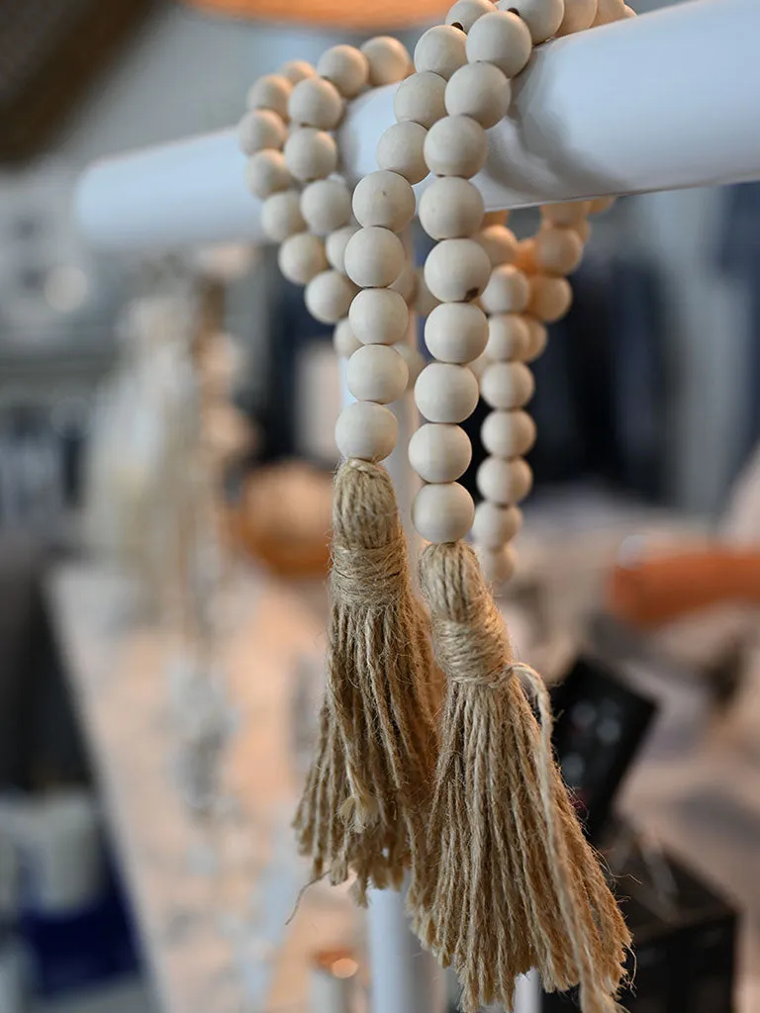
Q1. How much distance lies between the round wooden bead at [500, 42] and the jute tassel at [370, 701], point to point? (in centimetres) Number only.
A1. 16.7

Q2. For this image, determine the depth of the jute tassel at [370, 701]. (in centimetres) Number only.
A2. 39.1

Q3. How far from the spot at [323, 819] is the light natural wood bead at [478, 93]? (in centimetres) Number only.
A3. 19.0

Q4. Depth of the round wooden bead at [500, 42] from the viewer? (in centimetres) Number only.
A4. 36.5

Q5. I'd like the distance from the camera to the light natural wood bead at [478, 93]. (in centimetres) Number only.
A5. 36.3

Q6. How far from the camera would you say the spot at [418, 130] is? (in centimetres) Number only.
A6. 37.5

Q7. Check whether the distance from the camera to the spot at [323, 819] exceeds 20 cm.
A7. yep

